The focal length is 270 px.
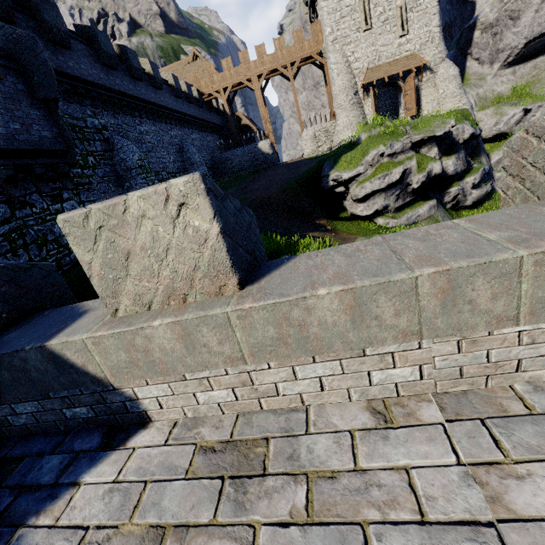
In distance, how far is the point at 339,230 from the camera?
18.0 metres

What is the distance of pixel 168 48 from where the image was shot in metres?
75.4

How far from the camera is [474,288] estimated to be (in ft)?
5.78

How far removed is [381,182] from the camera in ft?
56.0

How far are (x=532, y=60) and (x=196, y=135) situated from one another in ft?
117

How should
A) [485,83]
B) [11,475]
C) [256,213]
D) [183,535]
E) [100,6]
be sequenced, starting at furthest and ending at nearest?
[100,6] > [485,83] > [256,213] > [11,475] > [183,535]

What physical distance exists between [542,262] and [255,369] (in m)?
2.07

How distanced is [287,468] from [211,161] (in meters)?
35.9

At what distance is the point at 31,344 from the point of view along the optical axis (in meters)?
2.52

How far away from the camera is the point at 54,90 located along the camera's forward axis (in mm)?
9188

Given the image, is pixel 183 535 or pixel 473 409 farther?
pixel 473 409

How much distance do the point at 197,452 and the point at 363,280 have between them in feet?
6.33

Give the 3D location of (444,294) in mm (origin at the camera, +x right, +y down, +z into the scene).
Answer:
(1134, 143, 1801)

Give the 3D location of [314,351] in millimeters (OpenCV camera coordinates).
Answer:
(325, 608, 2104)

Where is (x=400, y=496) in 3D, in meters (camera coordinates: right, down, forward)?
(0.76, 1.32, 1.61)

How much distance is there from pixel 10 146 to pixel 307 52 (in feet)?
103

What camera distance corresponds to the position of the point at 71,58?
1448 cm

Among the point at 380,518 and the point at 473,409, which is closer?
the point at 380,518

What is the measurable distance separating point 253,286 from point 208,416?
1313 millimetres

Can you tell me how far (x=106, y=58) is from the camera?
16750mm

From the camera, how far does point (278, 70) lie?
102 ft

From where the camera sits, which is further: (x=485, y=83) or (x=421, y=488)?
(x=485, y=83)

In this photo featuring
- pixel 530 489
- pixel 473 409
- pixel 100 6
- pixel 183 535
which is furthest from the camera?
pixel 100 6
